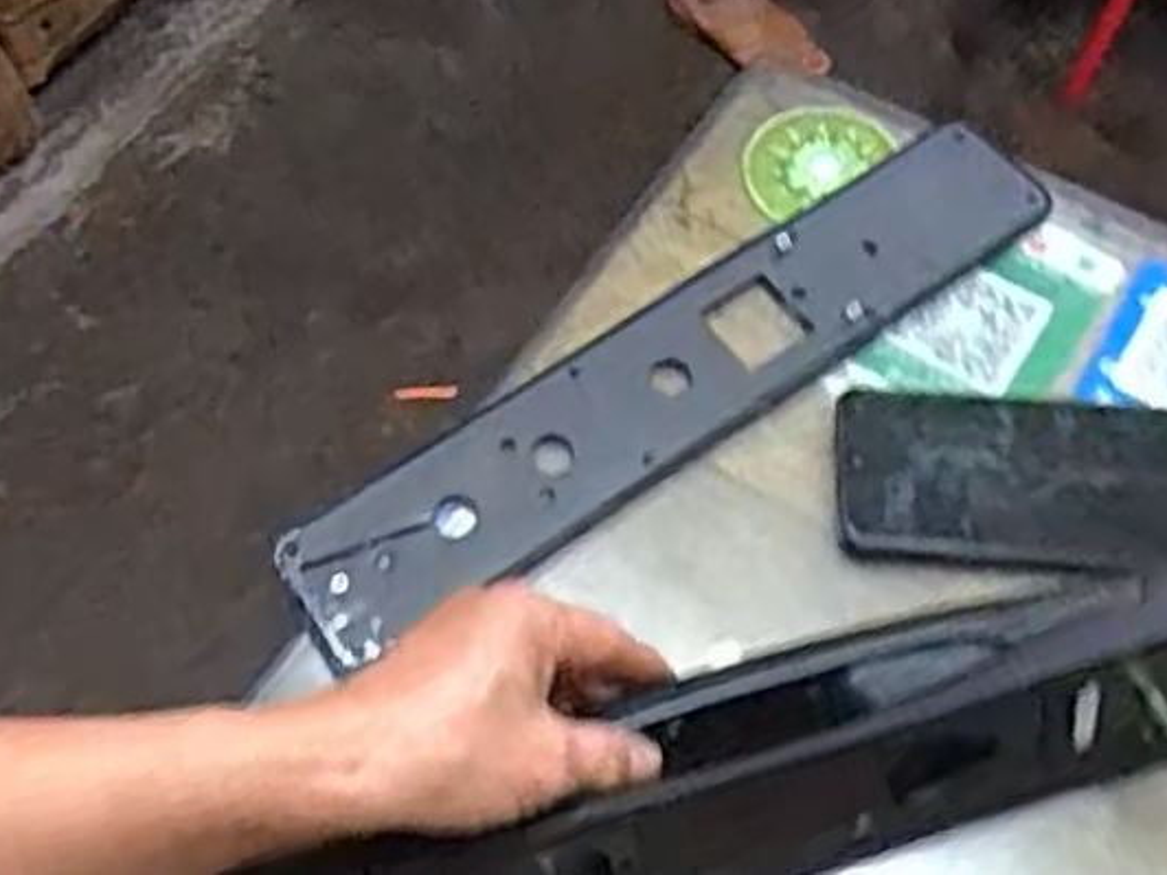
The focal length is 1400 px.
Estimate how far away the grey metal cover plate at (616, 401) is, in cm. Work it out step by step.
Opposite edges: (305, 622), (1022, 166)
True size ≈ 39.0 cm
Apparent size = sqrt((1022 - 305)^2 + (622 - 166)^2) = 850 px
Depth = focal length * true size / apparent size = 1400 * 39.0 / 850 = 64.2 cm
